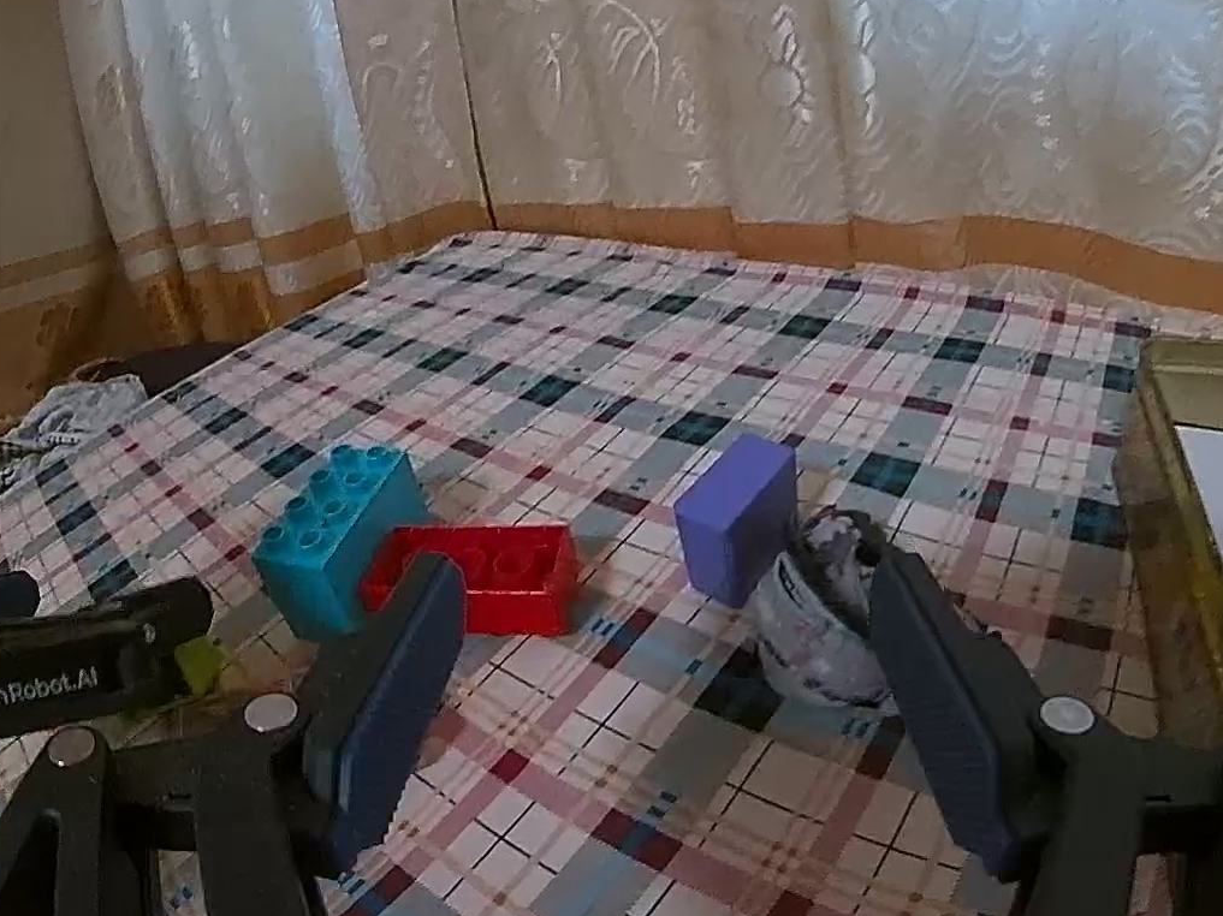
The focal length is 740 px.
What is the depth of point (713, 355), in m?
0.368
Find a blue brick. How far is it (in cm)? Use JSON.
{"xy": [310, 560], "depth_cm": 20.1}
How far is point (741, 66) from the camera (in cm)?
41.3
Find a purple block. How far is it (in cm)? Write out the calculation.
Location: (738, 511)
Endpoints: (691, 581), (782, 446)
Size in pixels = sqrt((782 - 691)^2 + (581 - 446)^2) = 163 px
Physical size: about 4.9 cm
Depth = focal length * physical size / size in pixels = 740 * 4.9 / 163 = 22.2 cm
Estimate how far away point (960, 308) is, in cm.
38.1
